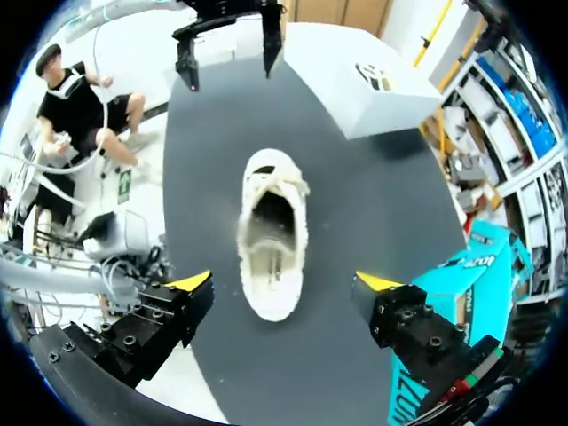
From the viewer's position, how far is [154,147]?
3.915ft

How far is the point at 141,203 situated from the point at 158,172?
0.853 feet

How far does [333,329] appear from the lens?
10.26 inches

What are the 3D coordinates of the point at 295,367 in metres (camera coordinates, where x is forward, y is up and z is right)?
(0.234, -0.267, 0.018)

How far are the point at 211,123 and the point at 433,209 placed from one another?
0.551 m

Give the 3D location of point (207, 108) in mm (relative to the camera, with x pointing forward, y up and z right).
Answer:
(381, 246, -189)

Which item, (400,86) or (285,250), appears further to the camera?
(400,86)

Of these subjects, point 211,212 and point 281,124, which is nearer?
point 211,212

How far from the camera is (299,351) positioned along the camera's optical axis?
24.5 cm

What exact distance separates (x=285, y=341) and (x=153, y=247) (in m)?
0.957

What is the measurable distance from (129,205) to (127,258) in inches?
20.91

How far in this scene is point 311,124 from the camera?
0.380 metres

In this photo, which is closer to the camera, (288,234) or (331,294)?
(288,234)

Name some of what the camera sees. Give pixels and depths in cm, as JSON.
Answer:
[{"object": "shoe", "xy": [271, 231], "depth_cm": 23.3}]

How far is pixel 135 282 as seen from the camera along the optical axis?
0.735 metres

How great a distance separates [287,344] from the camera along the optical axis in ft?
0.816

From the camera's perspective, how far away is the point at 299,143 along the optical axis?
0.362 m

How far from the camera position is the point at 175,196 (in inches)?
12.25
